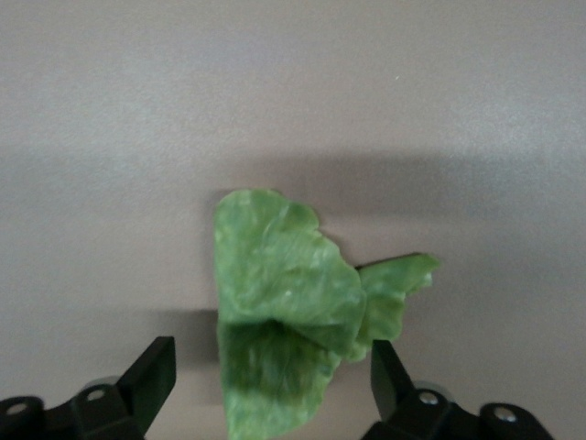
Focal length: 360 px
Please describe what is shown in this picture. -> The picture shows a crumpled green item resembling a lettuce leaf on a plain greyish-beige surface, with two black gripper fingers visible at the lower edge.
Roughly how far is pixel 53,382 from pixel 394,382 in the actual scene? Report lengths in centimetres. Return JSON. -> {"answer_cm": 17.3}
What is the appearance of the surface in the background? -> Smooth, plain and greyish-beige
Quick check: how far is pixel 448,179 from the lettuce near 279,303? Report lengths in centimetres. Return JSON. -> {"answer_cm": 9.9}
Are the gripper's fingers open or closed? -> Open
